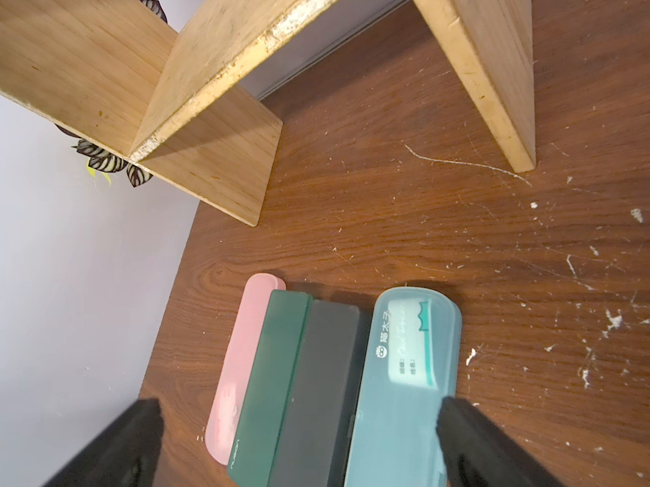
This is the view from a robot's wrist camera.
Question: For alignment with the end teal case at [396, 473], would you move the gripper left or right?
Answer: right

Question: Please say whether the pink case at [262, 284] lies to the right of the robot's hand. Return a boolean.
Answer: false

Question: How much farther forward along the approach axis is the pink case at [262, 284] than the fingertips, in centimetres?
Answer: approx. 31.8 centimetres

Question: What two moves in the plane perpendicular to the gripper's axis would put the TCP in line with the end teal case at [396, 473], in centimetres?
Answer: 7.8 centimetres right / 17.8 centimetres down

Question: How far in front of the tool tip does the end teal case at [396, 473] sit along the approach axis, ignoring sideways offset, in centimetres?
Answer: approx. 8.7 centimetres

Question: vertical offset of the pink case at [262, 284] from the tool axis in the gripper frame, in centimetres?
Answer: 17.6 centimetres down

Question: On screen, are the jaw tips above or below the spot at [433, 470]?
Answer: above

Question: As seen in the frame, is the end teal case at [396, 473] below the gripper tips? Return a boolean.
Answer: true

